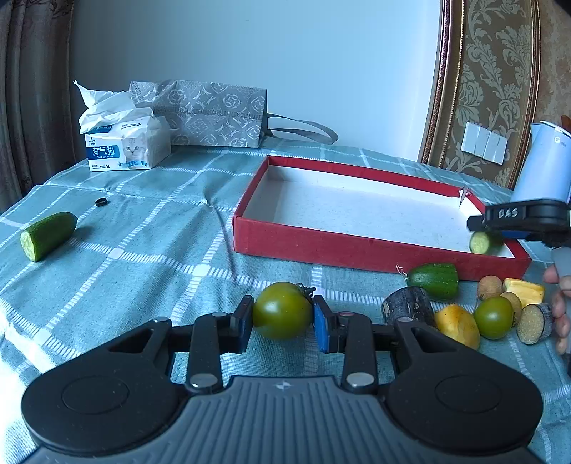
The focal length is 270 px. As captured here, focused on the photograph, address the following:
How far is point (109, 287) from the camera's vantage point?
0.571ft

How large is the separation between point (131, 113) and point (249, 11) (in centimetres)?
51.5

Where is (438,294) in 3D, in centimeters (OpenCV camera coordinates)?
(12.3, 4.5, 18.3)

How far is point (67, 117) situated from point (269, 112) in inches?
31.62

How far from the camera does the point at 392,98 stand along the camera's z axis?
0.640 meters

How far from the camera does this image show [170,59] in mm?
642

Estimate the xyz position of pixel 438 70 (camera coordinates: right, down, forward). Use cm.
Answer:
(40.5, -43.7, 50.5)

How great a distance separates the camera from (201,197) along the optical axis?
0.995 ft

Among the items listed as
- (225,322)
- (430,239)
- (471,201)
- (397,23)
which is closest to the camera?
(225,322)

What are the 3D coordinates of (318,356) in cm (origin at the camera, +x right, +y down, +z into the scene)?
(2.1, 7.1, 14.9)

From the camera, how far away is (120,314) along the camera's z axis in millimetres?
154

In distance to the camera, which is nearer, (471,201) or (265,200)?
(265,200)

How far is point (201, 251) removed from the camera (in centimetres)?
22.1

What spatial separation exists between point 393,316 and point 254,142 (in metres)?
0.403

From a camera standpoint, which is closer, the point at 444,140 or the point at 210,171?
the point at 210,171

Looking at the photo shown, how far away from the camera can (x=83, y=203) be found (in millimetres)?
272

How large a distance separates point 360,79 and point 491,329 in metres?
0.703

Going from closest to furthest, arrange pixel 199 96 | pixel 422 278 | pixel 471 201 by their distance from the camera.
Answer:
pixel 422 278, pixel 471 201, pixel 199 96

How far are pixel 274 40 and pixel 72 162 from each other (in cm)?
87.5

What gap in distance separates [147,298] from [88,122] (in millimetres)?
370

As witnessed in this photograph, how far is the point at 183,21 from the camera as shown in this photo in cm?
57.2

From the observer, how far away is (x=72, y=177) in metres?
0.341

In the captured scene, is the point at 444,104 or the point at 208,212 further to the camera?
the point at 444,104
